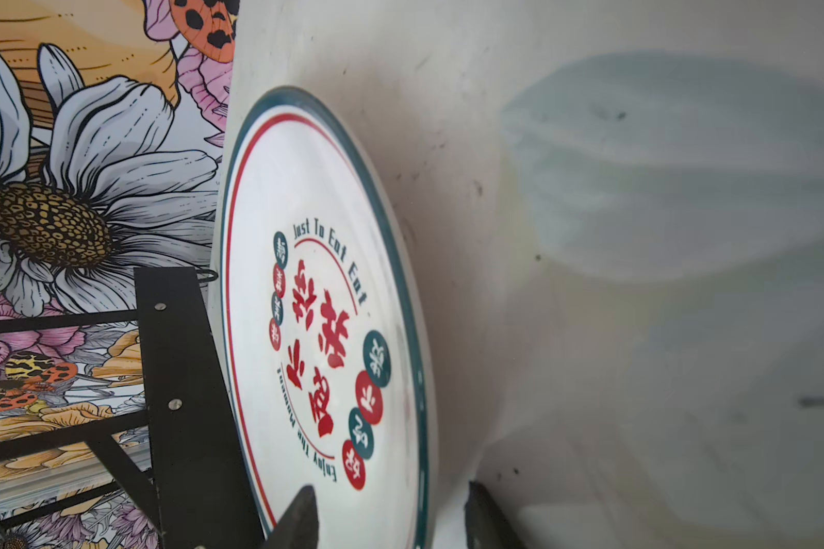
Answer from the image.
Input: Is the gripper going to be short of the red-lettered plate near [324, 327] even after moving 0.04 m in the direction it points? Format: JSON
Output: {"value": true}
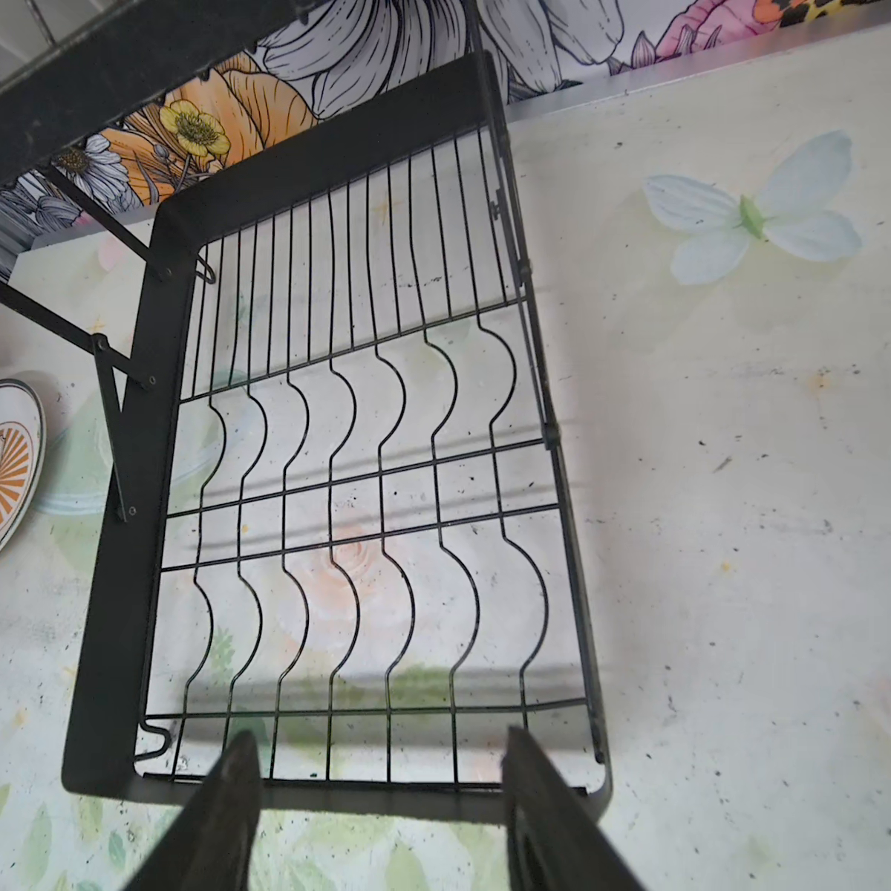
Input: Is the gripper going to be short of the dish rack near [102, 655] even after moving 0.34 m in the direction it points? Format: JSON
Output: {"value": false}
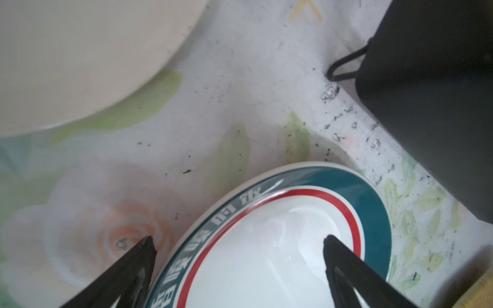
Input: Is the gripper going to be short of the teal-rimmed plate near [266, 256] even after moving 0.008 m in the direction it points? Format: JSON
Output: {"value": true}
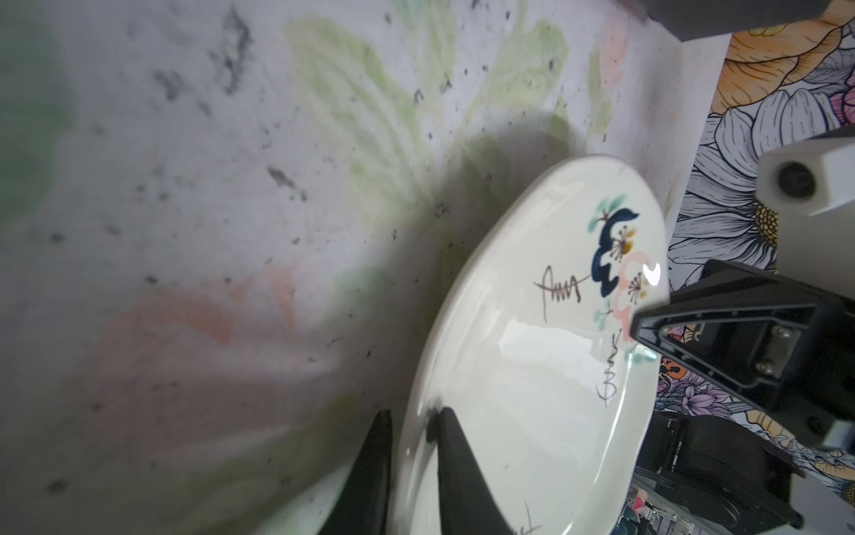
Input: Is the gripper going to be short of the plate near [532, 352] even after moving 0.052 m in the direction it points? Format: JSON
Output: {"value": false}
